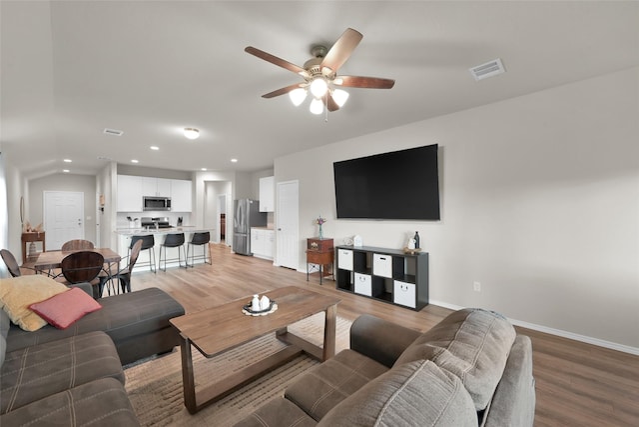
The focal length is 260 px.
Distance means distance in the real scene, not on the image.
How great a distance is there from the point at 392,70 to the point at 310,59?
31.9 inches

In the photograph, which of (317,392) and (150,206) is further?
(150,206)

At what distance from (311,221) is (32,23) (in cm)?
437

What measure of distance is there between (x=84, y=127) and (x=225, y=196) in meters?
5.89

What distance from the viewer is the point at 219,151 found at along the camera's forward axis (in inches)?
223

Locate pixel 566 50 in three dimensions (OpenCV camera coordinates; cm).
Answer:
(205, -135, 218)

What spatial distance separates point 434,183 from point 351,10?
251 cm

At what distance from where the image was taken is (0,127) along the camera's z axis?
3205mm

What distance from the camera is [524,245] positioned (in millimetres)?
3021

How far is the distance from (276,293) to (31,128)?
4119 millimetres

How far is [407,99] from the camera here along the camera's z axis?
3.09 metres

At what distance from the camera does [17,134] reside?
3.65 metres

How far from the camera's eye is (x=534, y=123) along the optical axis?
2.95m

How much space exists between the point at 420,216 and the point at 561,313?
1.81 m

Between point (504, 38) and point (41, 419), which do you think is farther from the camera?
point (504, 38)

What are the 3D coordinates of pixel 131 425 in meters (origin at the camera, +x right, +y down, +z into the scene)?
(-0.80, 0.90, 1.12)

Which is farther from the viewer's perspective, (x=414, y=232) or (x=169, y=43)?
(x=414, y=232)

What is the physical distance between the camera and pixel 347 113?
11.6 feet

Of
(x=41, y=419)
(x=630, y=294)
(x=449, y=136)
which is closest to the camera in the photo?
(x=41, y=419)

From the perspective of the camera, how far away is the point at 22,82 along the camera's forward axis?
238 centimetres

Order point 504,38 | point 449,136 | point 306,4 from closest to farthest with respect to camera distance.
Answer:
point 306,4, point 504,38, point 449,136

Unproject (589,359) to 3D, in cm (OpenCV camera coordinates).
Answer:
(242, 131, 236)

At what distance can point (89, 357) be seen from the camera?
1592mm
